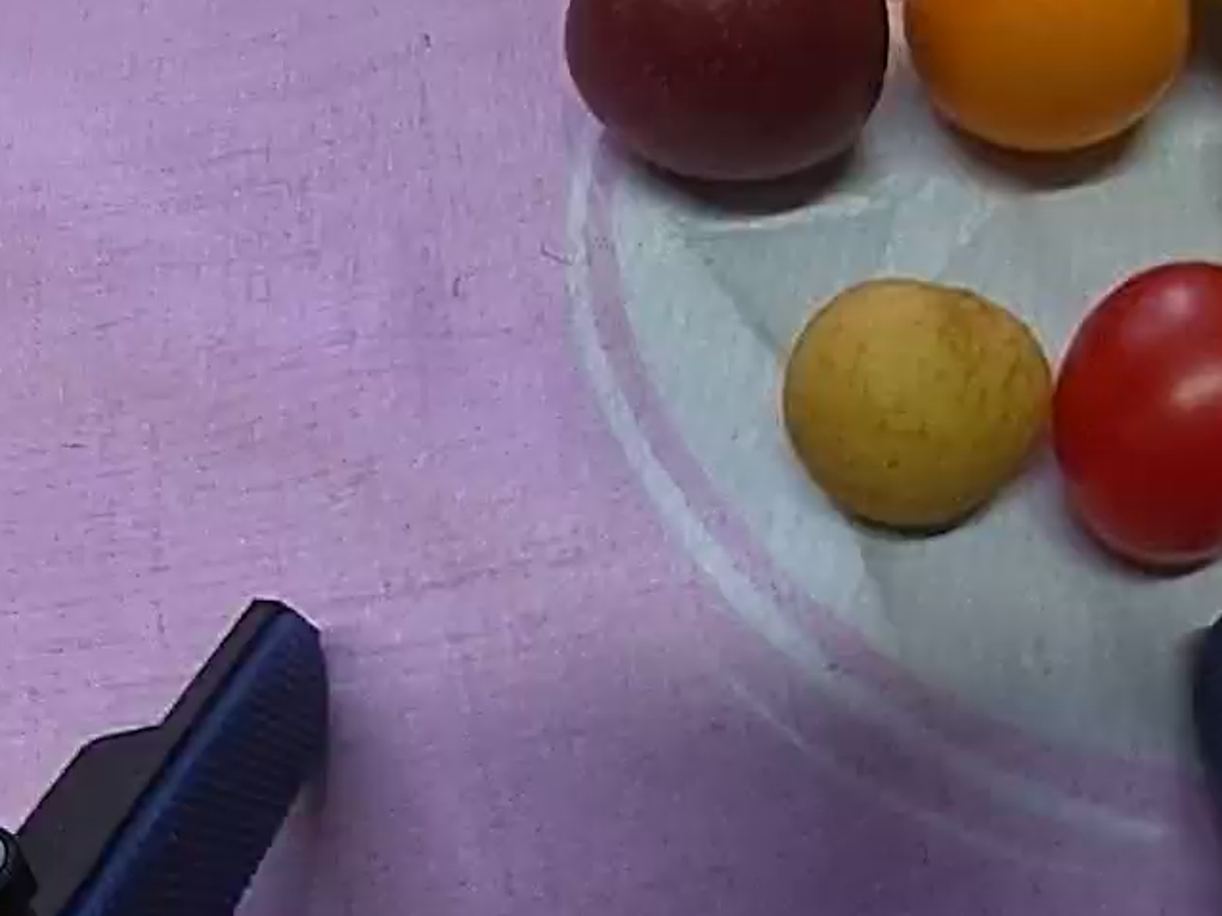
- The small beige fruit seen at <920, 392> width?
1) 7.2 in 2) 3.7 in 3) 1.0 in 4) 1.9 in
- 3) 1.0 in
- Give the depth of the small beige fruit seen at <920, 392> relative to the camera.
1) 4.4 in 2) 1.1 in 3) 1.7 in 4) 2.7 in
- 1) 4.4 in
